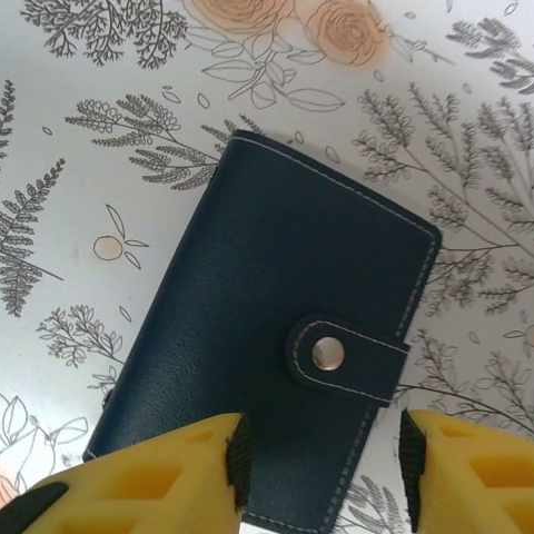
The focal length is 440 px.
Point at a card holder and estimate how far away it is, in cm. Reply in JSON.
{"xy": [263, 334], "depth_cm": 12.4}
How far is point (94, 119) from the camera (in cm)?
13.8
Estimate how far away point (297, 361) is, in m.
0.122
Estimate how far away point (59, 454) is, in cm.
12.9
